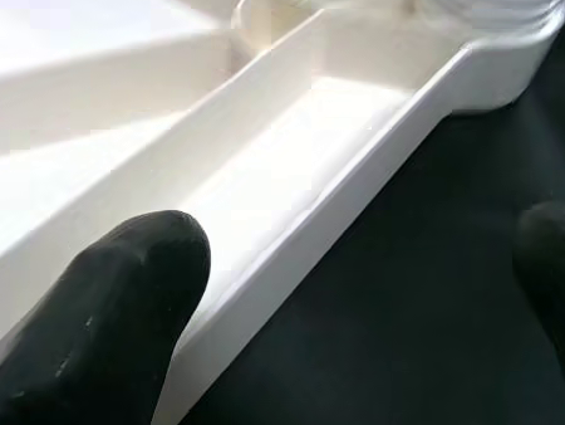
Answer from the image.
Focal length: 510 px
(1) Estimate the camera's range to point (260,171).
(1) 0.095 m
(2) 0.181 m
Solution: (2) 0.181 m
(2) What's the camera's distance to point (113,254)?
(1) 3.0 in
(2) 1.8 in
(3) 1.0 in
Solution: (1) 3.0 in
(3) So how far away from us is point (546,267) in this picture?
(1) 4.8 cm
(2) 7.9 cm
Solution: (2) 7.9 cm
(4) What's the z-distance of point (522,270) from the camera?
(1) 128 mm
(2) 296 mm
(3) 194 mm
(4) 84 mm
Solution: (4) 84 mm
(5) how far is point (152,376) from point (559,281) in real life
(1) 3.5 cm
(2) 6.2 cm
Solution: (2) 6.2 cm
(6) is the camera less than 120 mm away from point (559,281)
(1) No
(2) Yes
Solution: (2) Yes
